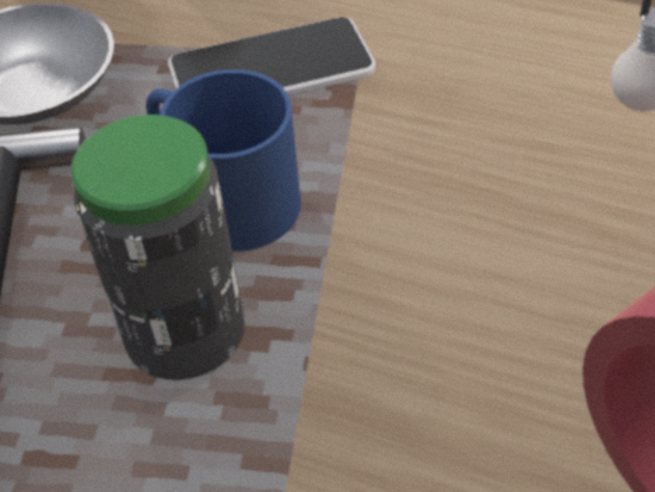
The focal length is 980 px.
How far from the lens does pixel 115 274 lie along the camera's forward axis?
1.683 feet

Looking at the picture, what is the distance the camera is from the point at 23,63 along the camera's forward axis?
30.96 inches

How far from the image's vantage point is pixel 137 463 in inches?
21.82

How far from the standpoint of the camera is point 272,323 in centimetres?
61.2

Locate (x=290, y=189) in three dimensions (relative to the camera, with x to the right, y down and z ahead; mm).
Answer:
(-24, -37, 639)

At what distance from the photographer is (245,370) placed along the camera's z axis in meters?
0.59

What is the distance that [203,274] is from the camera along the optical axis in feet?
1.72

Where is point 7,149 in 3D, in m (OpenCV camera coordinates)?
(-0.225, -0.068, 0.692)

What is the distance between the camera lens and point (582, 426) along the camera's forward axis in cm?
55.4

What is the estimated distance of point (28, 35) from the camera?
0.79 meters

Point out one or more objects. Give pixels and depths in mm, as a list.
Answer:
- mug (237, 126): 673 mm
- jar (160, 244): 491 mm
- bulb (648, 65): 331 mm
